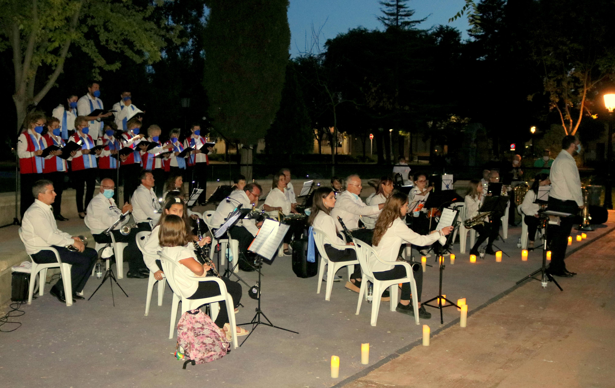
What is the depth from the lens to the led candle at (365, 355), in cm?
503.1
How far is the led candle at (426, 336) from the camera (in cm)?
558.6
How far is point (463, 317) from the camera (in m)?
6.238
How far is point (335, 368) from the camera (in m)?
4.691
